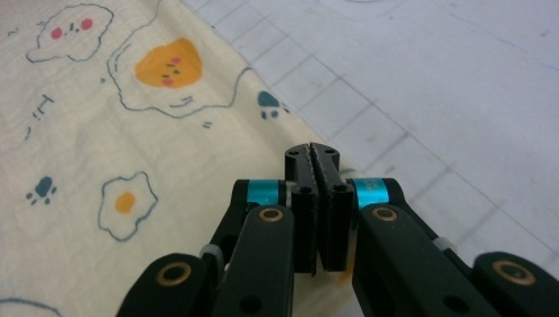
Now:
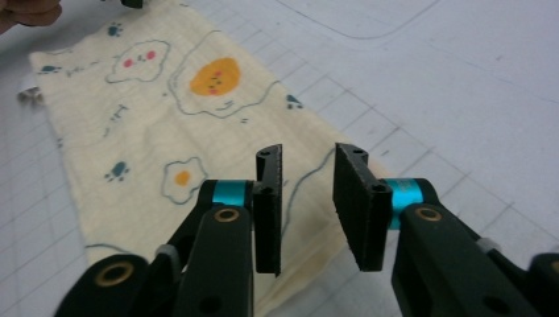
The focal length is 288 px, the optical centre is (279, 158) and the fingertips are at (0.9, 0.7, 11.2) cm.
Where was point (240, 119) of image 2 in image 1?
[202, 122]
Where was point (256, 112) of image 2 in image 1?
[222, 114]
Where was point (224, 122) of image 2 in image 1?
[180, 124]
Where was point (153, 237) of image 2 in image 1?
[88, 287]
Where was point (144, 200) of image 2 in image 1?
[76, 232]
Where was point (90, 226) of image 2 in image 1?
[5, 271]
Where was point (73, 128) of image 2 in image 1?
out of view
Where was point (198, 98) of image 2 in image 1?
[146, 89]
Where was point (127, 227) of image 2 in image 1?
[54, 273]
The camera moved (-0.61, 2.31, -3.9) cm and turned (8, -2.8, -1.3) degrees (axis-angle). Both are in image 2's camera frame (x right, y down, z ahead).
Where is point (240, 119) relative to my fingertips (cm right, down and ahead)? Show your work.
In image 1: (202, 122)
Lens distortion: small
Corrected for the turn = (202, 122) rotated by (-8, 2.8, 1.3) degrees = (218, 161)
Parallax in y = 161 - 119 = 42 px
Pixels from centre = 161 - 158 = 3 px
Depth = (focal length · move down - pixels from centre · move ahead) / parallax = (288 · 2.31 - 3 · (-3.9)) / 42 = (665.28 - (-11.7)) / 42 = 676.98 / 42 = 16.1 cm
Right of the camera = (x - centre x) · depth / focal length = (240 - 279) · 16.1 / 288 = -2.2 cm
Down from the camera = (y - centre y) · depth / focal length = (119 - 158) · 16.1 / 288 = -2.2 cm
From the fingertips = (right, down, depth) - fingertips = (-2.2, -2.2, 16.1) - (0.9, 0.7, 11.2) = (-3.1, -2.9, 4.9) cm
Between the fingers? no
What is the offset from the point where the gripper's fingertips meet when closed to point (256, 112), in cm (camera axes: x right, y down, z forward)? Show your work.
In image 1: (222, 114)
Lens distortion: small
Corrected for the turn = (222, 114) rotated by (-8, 2.8, 1.3) degrees = (238, 154)
Parallax in y = 154 - 112 = 42 px
Pixels from centre = 154 - 158 = -4 px
Depth = (focal length · move down - pixels from centre · move ahead) / parallax = (288 · 2.31 - (-4) · (-3.9)) / 42 = (665.28 - 15.6) / 42 = 649.68 / 42 = 15.5 cm
Right of the camera = (x - centre x) · depth / focal length = (256 - 279) · 15.5 / 288 = -1.2 cm
Down from the camera = (y - centre y) · depth / focal length = (112 - 158) · 15.5 / 288 = -2.5 cm
From the fingertips = (right, down, depth) - fingertips = (-1.2, -2.5, 15.5) - (0.9, 0.7, 11.2) = (-2.1, -3.2, 4.3) cm
Between the fingers? no
